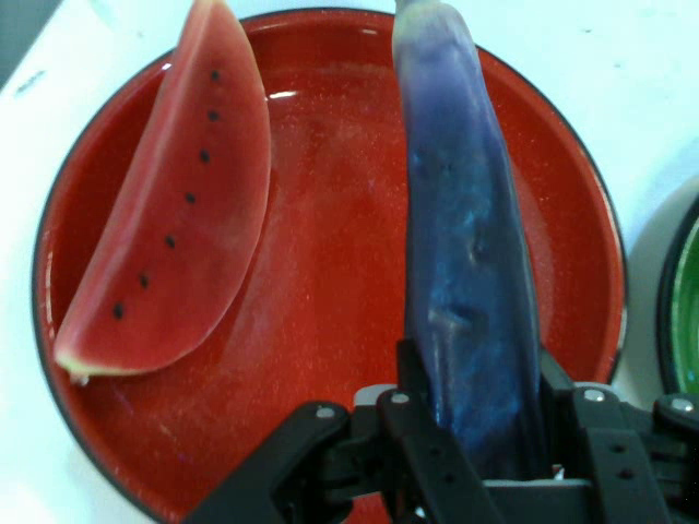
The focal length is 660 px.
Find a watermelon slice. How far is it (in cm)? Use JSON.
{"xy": [166, 270], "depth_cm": 24.4}
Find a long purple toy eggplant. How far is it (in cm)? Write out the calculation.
Location: (472, 321)
Opposite edges: (407, 242), (523, 236)
Size in pixels = sqrt((523 - 407)^2 + (242 - 236)^2) = 116 px
True size: about 2.8 cm
Distance from the camera = focal length * true size / size in pixels = 660 * 2.8 / 116 = 15.9 cm
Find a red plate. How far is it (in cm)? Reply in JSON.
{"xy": [309, 330], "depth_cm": 29.8}
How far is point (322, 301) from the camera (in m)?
0.302
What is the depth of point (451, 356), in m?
0.153
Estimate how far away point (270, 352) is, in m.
0.295
